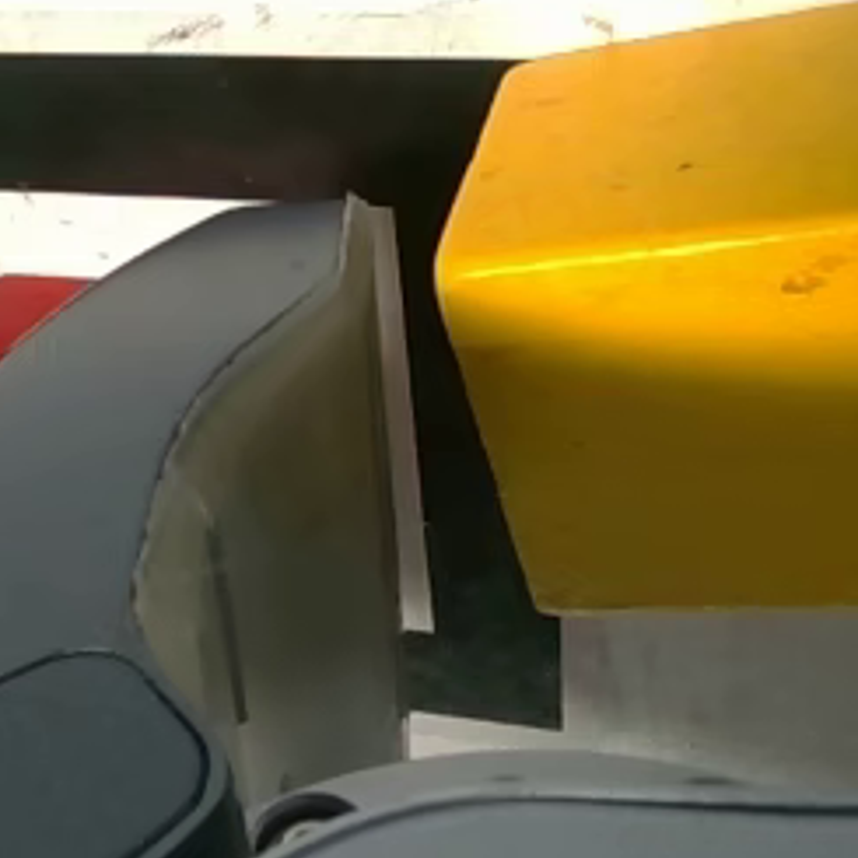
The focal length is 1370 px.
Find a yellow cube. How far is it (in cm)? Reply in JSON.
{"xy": [705, 243], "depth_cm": 10.1}
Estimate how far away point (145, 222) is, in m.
0.167
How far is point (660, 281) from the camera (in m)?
0.104
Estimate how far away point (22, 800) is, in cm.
6.8
